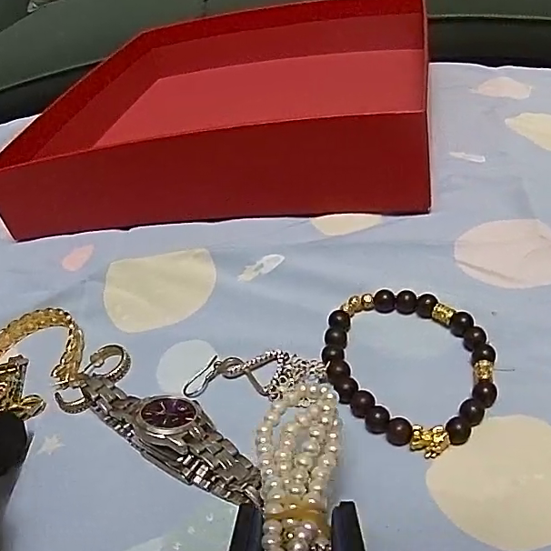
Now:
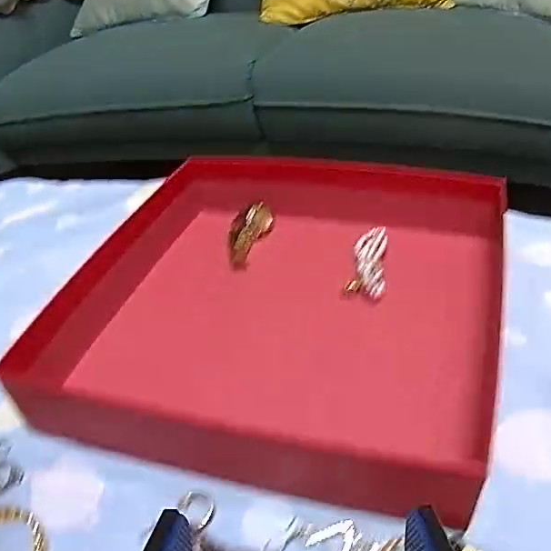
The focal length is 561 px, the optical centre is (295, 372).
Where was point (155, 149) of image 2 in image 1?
hidden
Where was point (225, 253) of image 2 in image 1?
hidden
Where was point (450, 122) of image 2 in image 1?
hidden
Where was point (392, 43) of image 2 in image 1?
out of view
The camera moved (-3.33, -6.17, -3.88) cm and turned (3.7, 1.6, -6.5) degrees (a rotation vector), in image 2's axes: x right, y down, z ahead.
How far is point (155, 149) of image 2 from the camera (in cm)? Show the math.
Match in image 1: hidden, so can't triangulate
Estimated depth ≈ 104.0 cm
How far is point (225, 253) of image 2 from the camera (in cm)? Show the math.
Match in image 1: hidden, so can't triangulate
Estimated depth ≈ 39.5 cm
